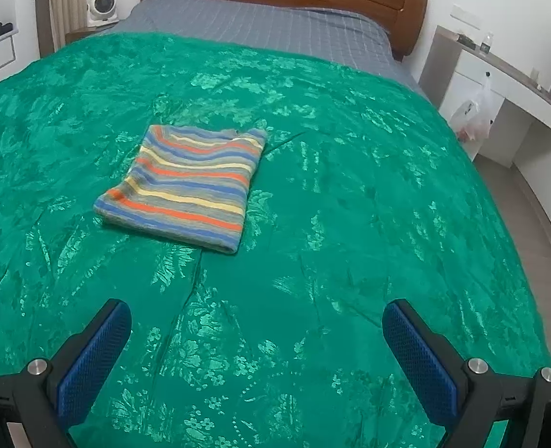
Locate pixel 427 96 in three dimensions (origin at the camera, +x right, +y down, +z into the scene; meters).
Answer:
(0.952, -0.771, 1.554)

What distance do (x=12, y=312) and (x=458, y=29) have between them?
2.35m

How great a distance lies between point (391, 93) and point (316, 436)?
0.94 m

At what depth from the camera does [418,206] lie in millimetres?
471

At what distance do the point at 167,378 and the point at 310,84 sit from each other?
773mm

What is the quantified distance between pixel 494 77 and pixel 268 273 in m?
1.71

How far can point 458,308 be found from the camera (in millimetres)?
344

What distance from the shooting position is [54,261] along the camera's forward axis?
0.923ft

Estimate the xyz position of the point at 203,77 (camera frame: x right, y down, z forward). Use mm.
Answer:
(-182, -376, 690)

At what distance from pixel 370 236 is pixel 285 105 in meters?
0.39

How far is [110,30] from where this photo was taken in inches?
41.25

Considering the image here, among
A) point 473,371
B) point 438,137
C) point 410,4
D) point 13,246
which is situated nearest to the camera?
point 473,371

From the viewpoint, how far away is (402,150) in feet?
1.95

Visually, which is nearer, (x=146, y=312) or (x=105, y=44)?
(x=146, y=312)

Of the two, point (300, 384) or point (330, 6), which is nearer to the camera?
point (300, 384)

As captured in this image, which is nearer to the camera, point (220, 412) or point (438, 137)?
point (220, 412)

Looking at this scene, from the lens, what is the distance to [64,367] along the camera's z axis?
0.204 feet

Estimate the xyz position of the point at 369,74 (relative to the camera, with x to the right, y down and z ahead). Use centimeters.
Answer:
(35.3, -54.4, 96.6)

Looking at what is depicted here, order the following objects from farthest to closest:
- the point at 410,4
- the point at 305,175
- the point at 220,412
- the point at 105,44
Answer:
the point at 410,4
the point at 105,44
the point at 305,175
the point at 220,412

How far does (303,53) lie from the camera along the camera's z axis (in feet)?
3.43

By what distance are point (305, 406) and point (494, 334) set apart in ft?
0.95

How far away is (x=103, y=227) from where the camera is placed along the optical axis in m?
0.33

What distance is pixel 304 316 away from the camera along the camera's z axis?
1.005 ft
